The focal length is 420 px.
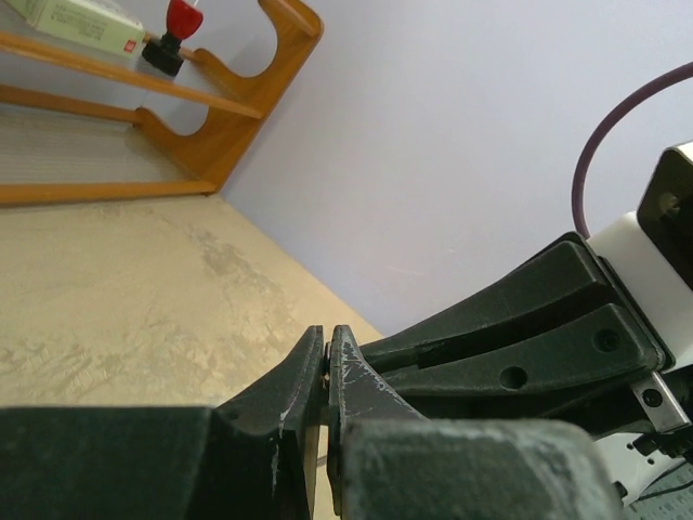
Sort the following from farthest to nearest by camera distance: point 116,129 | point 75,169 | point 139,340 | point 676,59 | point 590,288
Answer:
point 116,129 > point 676,59 > point 75,169 > point 139,340 > point 590,288

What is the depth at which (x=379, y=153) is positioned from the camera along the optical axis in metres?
0.654

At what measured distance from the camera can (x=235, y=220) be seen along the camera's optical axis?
0.665 m

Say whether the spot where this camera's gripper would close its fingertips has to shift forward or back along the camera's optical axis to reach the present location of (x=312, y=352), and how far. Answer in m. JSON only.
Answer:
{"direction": "back", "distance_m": 0.032}

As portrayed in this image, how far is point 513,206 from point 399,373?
54.0cm

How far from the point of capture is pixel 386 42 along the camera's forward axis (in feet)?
2.007

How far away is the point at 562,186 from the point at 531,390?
1.802 feet

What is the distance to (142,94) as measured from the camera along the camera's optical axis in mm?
680

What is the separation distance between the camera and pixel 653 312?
0.147 metres

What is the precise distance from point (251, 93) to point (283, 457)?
63.1 centimetres

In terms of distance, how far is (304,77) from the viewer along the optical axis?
649 mm

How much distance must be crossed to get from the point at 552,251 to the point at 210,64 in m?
0.611

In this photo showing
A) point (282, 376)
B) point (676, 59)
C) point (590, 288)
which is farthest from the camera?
point (676, 59)

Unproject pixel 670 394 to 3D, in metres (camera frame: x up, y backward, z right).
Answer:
(-0.043, -0.138, 0.106)

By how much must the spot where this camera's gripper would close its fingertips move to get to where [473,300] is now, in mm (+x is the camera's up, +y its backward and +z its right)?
(10, -19, 56)

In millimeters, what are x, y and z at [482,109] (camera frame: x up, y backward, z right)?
(222, -606, 189)

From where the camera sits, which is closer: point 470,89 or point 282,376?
point 282,376

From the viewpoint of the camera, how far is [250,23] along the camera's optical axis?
64.8 centimetres

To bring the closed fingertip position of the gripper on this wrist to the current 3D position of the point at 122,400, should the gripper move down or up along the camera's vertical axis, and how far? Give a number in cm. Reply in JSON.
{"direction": "down", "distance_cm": 7.9}

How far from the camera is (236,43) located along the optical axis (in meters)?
0.662

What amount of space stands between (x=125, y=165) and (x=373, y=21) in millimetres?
406

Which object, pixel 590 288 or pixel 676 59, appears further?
pixel 676 59

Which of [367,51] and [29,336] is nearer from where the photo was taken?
[29,336]

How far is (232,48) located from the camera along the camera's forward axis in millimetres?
665

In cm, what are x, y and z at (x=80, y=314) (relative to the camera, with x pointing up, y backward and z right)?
(-4.3, -35.1, -22.8)

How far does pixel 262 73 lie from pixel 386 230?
11.62 inches

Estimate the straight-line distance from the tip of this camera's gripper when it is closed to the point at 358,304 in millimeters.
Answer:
578
